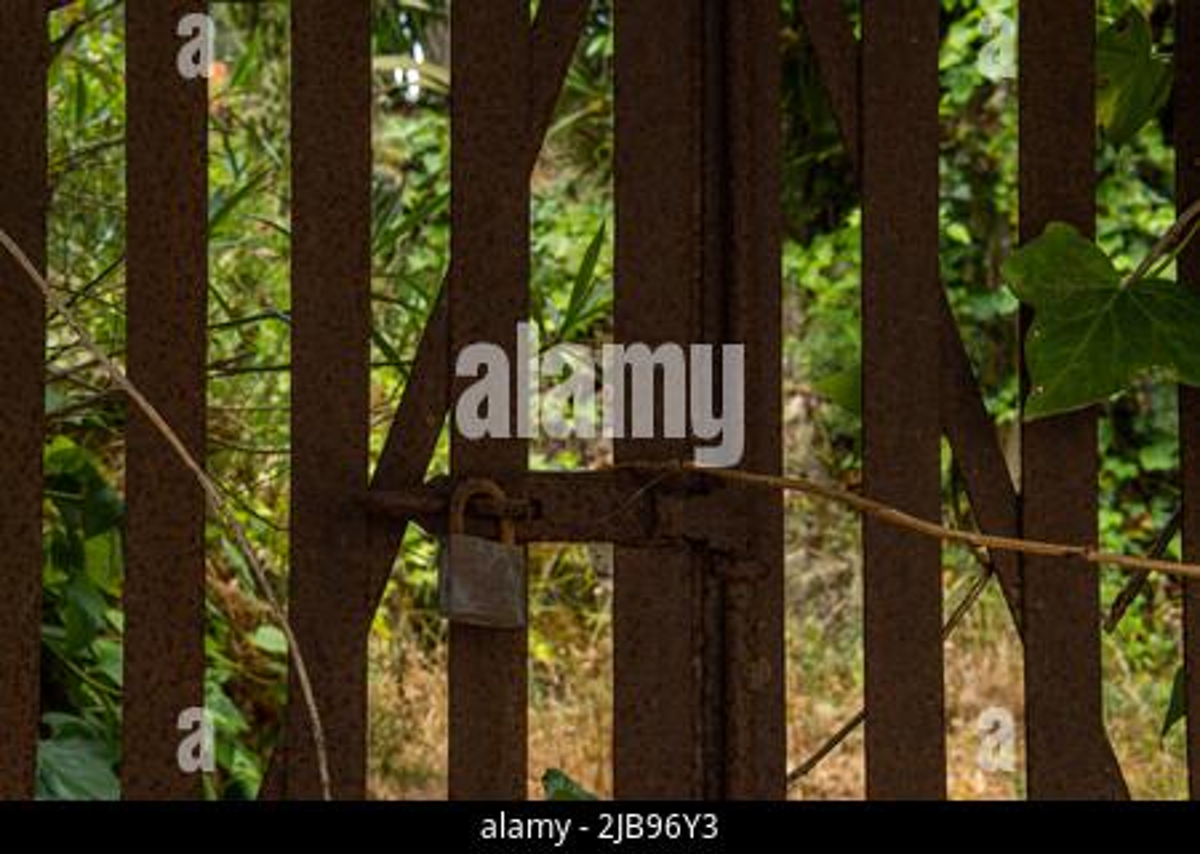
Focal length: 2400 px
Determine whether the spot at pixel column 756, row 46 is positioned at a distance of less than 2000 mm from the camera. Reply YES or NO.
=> YES
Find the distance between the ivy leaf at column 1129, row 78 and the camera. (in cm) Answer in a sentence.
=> Relative to the camera, the ivy leaf at column 1129, row 78 sits at a depth of 138.2 cm.
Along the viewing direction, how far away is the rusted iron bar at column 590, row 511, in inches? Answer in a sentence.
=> The range from the camera to the rusted iron bar at column 590, row 511 is 52.0 in.
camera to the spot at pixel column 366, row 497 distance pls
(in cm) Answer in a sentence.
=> The distance from the camera to the spot at pixel column 366, row 497 is 130.1 cm.
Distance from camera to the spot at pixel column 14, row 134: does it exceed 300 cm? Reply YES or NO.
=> NO
